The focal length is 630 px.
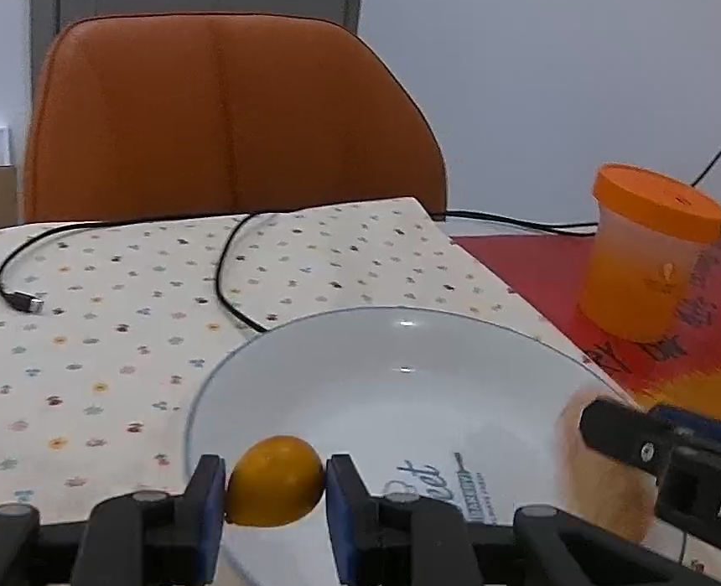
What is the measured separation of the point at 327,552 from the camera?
217mm

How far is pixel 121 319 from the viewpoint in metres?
0.338

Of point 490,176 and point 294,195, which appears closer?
point 294,195

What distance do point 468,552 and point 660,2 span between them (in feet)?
3.200

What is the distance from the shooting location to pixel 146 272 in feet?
1.273

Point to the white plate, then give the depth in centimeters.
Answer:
[395,350], 30.9 centimeters

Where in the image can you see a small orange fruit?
(273,481)

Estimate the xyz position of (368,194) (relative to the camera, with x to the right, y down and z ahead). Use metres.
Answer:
(0.010, -0.108, 0.687)

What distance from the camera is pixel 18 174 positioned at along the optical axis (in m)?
1.385

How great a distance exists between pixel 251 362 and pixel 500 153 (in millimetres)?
1047

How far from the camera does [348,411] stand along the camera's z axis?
0.286m

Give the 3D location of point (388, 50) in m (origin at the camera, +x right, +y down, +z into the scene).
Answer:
(0.084, -0.621, 1.524)

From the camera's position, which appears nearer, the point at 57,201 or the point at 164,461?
the point at 164,461

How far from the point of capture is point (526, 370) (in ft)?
1.003

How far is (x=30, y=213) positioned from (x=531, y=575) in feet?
1.500

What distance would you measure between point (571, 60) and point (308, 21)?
55.2 centimetres

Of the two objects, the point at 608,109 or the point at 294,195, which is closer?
the point at 294,195

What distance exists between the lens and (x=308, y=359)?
0.288 m

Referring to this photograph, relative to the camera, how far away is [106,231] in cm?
43.3
